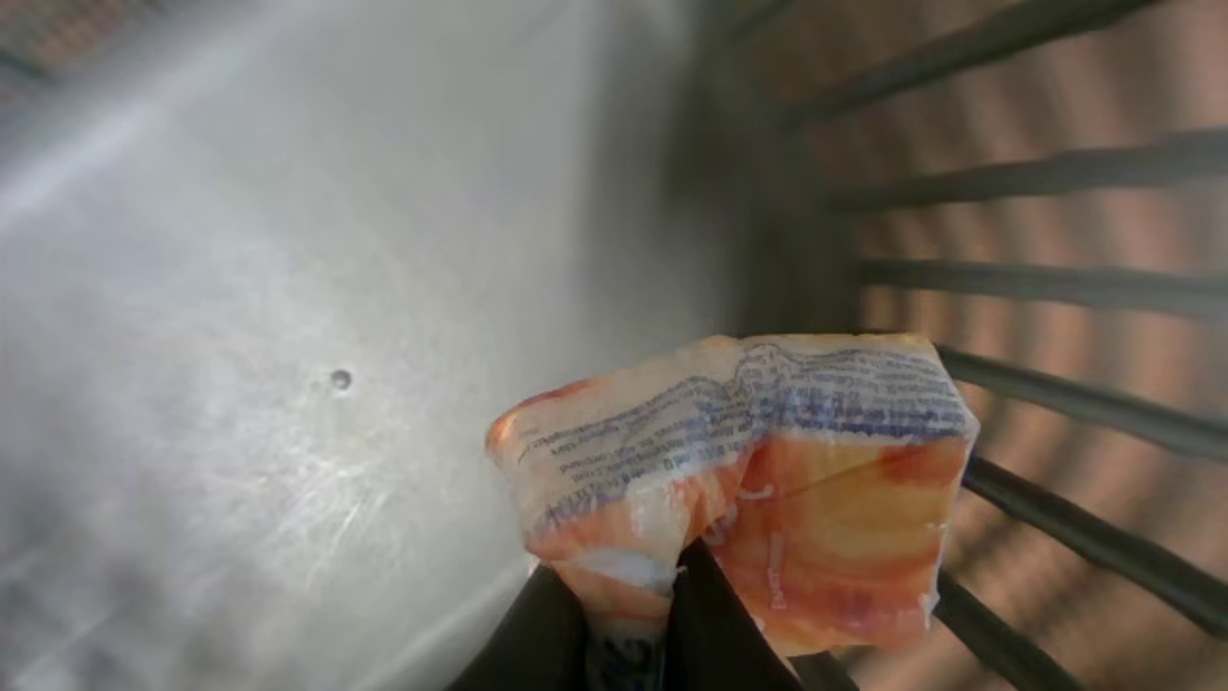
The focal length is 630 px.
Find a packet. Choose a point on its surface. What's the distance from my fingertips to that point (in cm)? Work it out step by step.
Where the fingertips would meet: at (612, 567), depth ≈ 9.5 cm
Packet: at (778, 444), depth ≈ 7.6 cm
Forward = object depth - fingertip depth = 7.6 - 9.5 = -1.9 cm
Right of the fingertips ≈ 2.0 cm
Down from the fingertips ≈ -2.2 cm
Total distance = √(forward² + right² + down²) = √((-1.9)² + 2.0² + (-2.2)²) = 3.5 cm
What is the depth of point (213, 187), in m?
0.197
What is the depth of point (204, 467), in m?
0.214
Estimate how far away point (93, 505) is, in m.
0.210
